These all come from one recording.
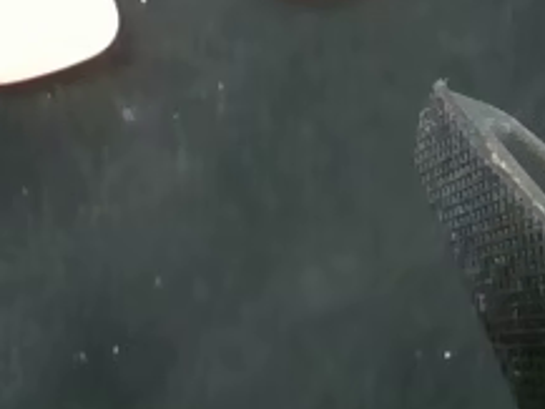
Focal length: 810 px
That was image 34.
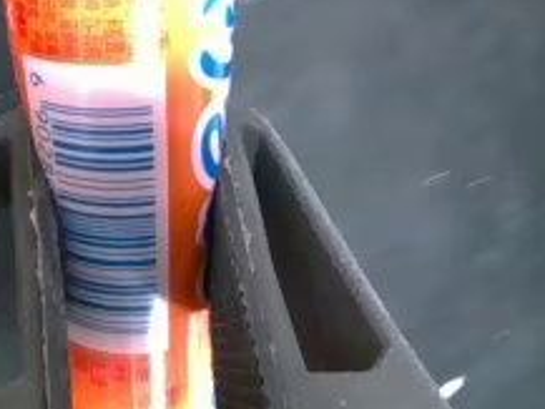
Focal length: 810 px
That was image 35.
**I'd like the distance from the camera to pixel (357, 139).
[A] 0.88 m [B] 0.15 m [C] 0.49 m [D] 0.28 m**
[D] 0.28 m

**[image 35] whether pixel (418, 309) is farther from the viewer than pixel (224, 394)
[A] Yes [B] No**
[A] Yes

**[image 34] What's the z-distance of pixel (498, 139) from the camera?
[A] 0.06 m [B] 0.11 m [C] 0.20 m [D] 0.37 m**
[B] 0.11 m

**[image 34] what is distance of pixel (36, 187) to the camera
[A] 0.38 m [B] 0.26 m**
[B] 0.26 m

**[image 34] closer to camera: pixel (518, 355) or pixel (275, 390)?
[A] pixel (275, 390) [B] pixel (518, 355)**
[B] pixel (518, 355)

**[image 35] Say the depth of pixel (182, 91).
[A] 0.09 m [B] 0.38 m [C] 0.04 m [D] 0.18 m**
[A] 0.09 m

